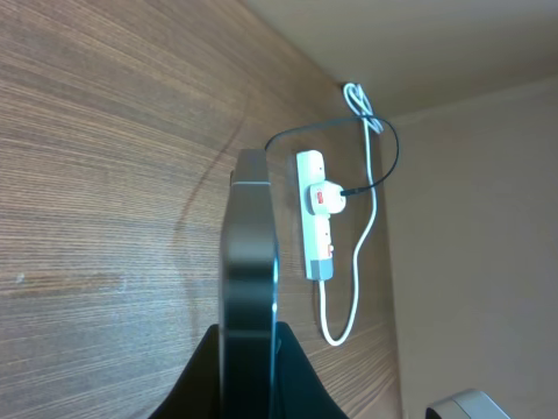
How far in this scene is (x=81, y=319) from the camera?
28.4cm

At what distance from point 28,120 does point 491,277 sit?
0.87 metres

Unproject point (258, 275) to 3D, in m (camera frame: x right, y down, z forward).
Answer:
(-0.004, 0.011, 0.063)

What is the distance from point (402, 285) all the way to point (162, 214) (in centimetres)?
71.6

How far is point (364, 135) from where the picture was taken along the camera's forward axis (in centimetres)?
89.7

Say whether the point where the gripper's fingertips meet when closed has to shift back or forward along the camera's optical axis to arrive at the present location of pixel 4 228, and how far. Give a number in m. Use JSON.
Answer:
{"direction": "forward", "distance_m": 0.150}

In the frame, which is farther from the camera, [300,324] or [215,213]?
[300,324]

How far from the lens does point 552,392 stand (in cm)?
76.3

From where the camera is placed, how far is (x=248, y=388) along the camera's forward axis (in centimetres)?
6.5

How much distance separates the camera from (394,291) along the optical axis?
3.061ft

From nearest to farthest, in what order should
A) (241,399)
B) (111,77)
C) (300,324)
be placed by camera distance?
(241,399)
(111,77)
(300,324)

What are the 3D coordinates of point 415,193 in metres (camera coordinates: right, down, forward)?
(0.323, -0.037, 0.927)

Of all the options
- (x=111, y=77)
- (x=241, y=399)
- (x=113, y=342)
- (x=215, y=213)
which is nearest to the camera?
(x=241, y=399)

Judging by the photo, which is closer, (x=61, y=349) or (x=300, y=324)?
(x=61, y=349)

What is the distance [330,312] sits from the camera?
0.64m

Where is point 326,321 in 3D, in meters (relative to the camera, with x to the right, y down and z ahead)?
(0.076, 0.184, 0.627)

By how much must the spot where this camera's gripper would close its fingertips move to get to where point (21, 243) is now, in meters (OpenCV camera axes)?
(-0.174, -0.009, 0.158)

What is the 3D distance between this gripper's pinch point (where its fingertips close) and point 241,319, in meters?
0.04

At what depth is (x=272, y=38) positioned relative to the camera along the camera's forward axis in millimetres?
591

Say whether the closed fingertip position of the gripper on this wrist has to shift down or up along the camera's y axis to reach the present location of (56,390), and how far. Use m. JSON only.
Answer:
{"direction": "down", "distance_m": 0.098}

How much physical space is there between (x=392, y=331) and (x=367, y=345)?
165 millimetres

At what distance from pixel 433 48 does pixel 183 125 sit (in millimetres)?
509

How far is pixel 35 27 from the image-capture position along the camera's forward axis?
10.98 inches

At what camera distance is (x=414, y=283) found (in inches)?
35.86

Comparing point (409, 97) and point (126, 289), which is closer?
point (126, 289)

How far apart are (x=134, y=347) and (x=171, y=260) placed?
0.09 meters

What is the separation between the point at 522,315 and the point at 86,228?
2.762 ft
